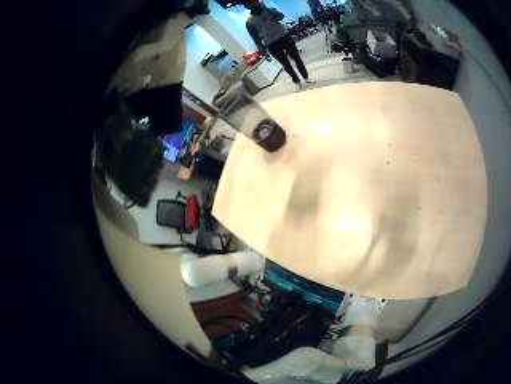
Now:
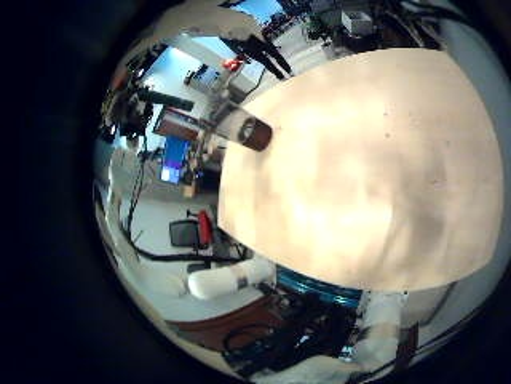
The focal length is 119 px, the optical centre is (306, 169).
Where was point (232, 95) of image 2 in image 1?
[245, 87]
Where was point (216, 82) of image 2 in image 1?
[232, 70]
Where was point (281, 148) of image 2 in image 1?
[291, 153]
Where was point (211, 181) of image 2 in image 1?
[207, 167]
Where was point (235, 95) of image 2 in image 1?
[248, 87]
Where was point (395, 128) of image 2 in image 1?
[396, 158]
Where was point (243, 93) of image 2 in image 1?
[256, 88]
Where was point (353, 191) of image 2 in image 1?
[349, 205]
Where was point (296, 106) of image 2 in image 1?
[311, 118]
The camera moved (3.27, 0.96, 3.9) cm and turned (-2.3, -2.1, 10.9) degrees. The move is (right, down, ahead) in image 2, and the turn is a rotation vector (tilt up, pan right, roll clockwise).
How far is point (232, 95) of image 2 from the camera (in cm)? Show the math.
Same point in image 1: (245, 87)
Lens distortion: too large to triangulate
Depth ≈ 222.2 cm
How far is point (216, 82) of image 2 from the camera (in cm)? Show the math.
Same point in image 1: (232, 70)
Lens distortion: too large to triangulate
Depth ≈ 225.0 cm
